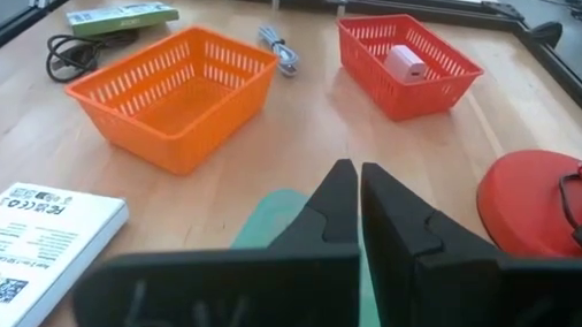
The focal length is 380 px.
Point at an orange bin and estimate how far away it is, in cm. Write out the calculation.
Location: (171, 99)
Opposite edges: (114, 142), (230, 39)
Span in the image = sqrt((230 - 114)^2 + (142 - 39)^2) = 155 px
Real span: about 15.1 cm
Distance = focal length * real span / span in the image = 380 * 15.1 / 155 = 37.0 cm
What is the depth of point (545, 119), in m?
0.46
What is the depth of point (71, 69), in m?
0.40
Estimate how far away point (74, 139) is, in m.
0.33
